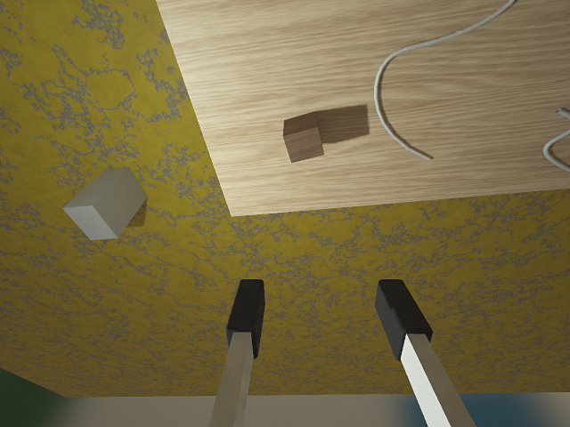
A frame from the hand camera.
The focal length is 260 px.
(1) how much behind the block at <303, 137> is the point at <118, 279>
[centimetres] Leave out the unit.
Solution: 171
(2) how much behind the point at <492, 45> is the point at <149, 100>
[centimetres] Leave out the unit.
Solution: 82
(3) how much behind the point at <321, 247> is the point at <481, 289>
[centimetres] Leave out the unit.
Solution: 27
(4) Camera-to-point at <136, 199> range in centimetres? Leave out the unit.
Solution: 142
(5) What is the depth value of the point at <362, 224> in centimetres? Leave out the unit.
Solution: 162
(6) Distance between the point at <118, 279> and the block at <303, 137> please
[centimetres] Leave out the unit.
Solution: 227
